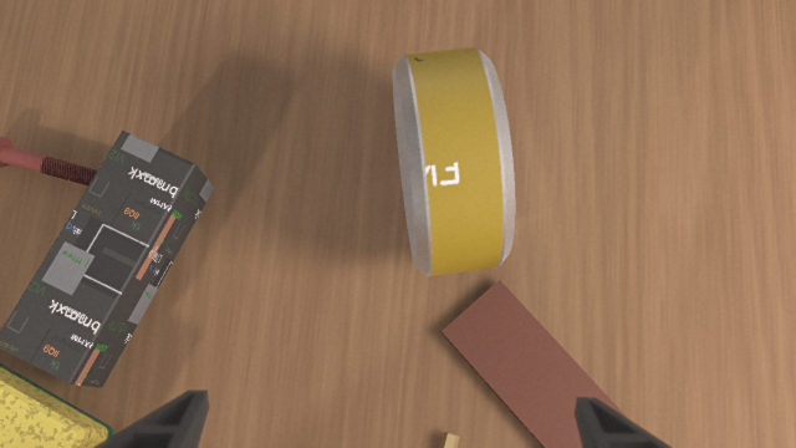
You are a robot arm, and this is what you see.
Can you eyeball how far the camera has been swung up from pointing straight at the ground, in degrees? 15 deg
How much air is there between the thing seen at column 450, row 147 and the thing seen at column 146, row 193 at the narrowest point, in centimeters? 8 cm
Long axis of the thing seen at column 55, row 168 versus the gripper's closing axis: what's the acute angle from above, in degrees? 15 deg
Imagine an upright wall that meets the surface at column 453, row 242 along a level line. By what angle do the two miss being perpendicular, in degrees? 59 deg
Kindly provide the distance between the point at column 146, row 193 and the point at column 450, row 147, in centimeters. 13 cm
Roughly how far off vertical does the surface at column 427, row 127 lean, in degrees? 89 deg
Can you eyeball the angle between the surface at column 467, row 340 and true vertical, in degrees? 90 deg
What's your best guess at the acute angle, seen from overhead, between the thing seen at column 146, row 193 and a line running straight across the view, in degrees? 65 deg
